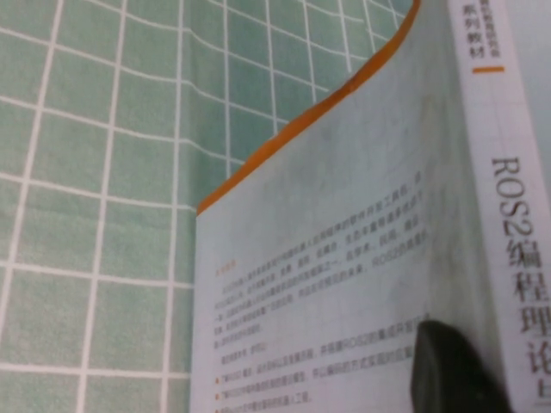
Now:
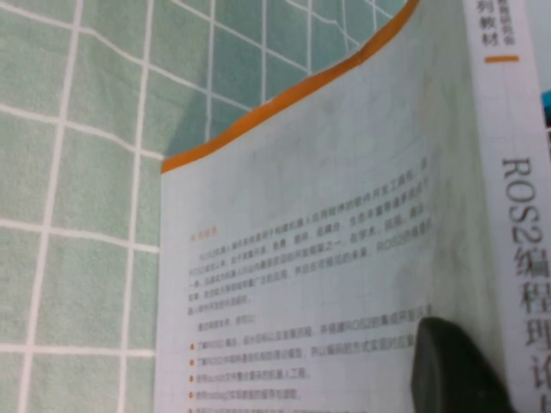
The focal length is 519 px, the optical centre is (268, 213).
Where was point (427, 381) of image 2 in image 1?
on the gripper
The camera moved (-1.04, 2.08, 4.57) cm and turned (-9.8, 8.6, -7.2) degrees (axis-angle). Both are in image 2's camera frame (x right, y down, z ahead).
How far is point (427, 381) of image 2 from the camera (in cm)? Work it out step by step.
Match in image 1: it moves with the camera, so can't triangulate
Depth ≈ 10.1 cm
